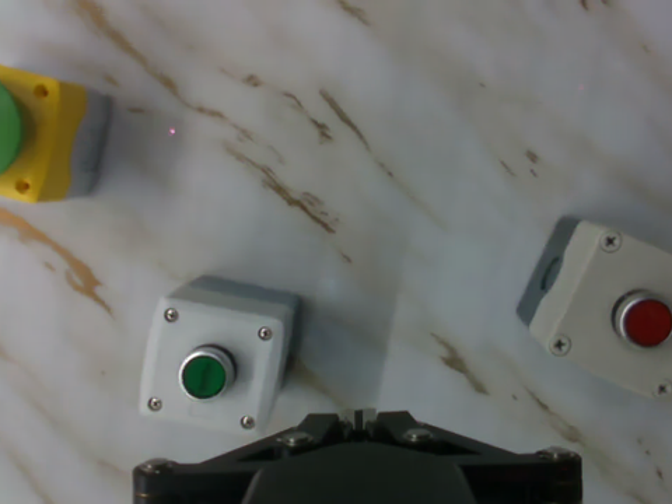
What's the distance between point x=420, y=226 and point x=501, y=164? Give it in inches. The distance is about 2.6 inches.
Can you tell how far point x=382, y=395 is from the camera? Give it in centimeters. Looks like 42.7 centimeters.
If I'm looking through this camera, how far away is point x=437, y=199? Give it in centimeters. 40.8 centimeters.
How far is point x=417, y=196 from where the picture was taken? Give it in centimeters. 40.9 centimeters from the camera.
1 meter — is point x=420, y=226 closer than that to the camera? yes
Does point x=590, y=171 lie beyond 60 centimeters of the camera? no
